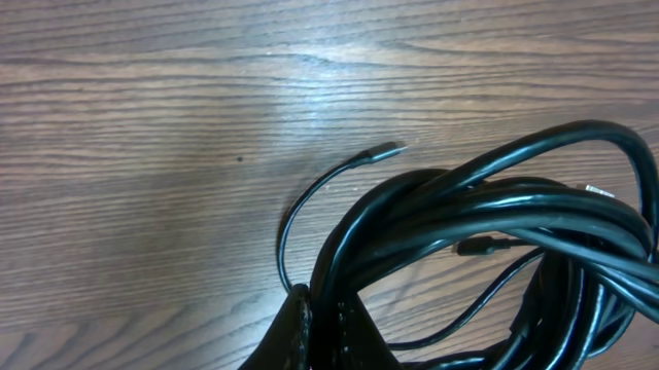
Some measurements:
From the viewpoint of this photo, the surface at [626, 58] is 26.2 cm away.
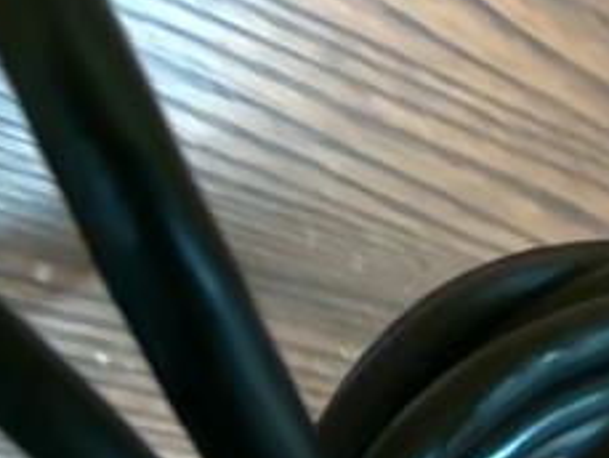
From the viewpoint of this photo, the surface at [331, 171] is 17.7 cm away.
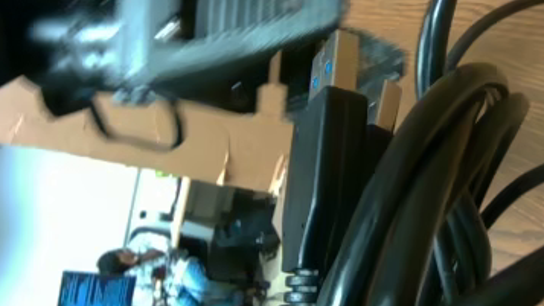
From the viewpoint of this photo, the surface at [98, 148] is 89.3 cm away.
